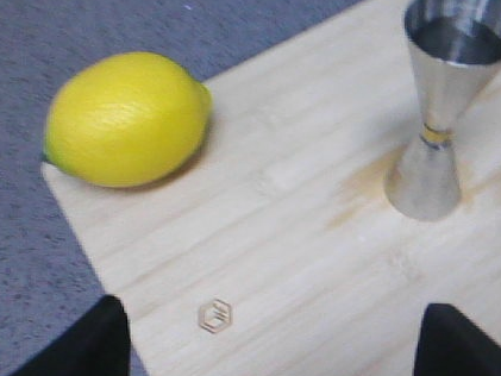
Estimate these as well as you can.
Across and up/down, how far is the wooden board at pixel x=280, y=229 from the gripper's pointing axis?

right by 0.5cm, down by 6.6cm

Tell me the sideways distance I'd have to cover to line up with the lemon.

left by 7.1cm

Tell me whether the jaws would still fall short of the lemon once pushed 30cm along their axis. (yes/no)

no

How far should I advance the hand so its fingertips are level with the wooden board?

18.7cm

